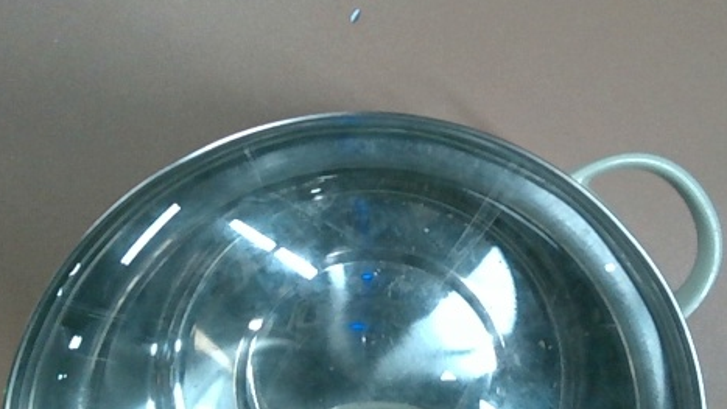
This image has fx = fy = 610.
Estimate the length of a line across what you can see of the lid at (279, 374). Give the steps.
Physical span ~ 22.5 cm
Edge pixels: (13, 374), (698, 374)
Span in the image = 698 - 13 = 685 px
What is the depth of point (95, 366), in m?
0.21
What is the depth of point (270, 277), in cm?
27.3
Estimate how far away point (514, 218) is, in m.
0.22
